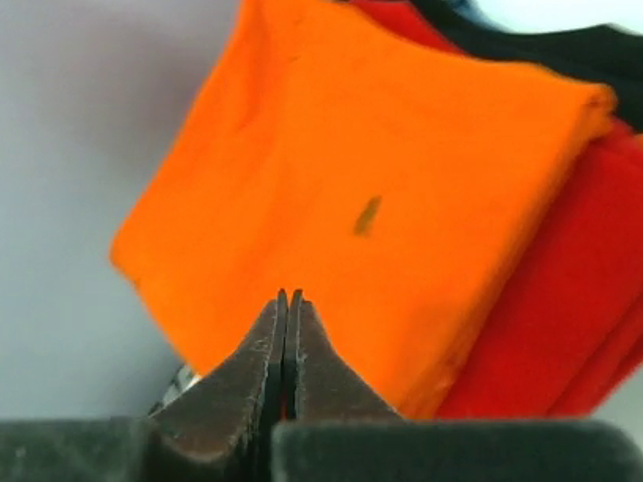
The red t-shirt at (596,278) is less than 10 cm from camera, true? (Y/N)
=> N
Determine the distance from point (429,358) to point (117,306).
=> 36.3 cm
